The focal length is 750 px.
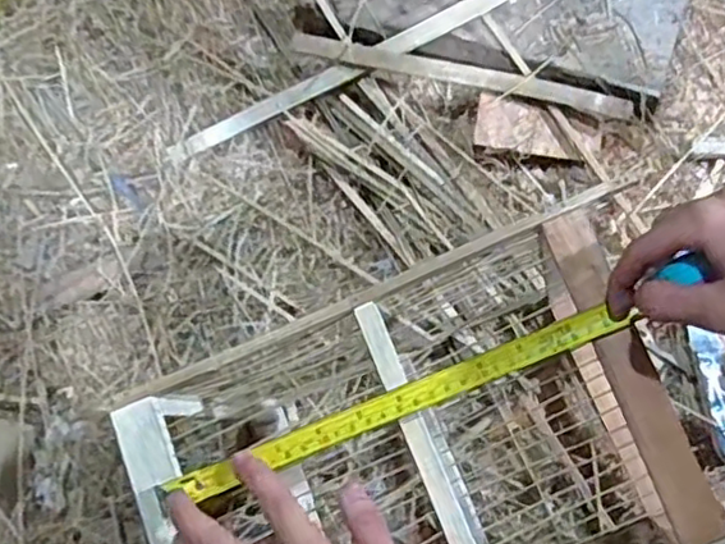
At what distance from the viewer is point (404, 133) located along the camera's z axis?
725 millimetres

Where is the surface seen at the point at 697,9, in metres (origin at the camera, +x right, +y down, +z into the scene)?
(0.338, -0.265, 0.716)

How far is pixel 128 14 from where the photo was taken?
2.702 ft

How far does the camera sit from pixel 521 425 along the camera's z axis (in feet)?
2.114

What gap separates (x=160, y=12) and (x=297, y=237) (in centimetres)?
27.8

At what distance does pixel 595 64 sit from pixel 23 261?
1.890 ft

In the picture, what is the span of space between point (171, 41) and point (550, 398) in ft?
1.682

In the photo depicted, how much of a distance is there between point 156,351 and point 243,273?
10.4 cm

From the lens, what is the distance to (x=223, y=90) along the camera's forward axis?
0.780 m

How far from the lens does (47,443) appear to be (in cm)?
73.3

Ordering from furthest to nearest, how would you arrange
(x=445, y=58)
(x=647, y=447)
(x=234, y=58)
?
(x=234, y=58) > (x=445, y=58) > (x=647, y=447)

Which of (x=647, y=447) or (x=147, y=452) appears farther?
(x=147, y=452)

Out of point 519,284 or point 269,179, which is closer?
point 519,284

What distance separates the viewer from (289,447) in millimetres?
449

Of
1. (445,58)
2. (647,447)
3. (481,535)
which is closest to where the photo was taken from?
(647,447)

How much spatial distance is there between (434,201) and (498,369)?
29.6cm

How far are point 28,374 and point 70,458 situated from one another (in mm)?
91

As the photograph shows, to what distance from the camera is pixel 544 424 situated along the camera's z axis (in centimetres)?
63.8

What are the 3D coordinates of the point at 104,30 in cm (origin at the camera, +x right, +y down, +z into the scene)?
(-25.2, -24.4, 82.7)

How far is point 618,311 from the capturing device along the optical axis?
412 millimetres

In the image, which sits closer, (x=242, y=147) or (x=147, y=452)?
(x=147, y=452)

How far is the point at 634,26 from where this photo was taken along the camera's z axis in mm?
688

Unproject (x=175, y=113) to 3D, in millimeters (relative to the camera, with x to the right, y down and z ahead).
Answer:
(-176, -155, 791)
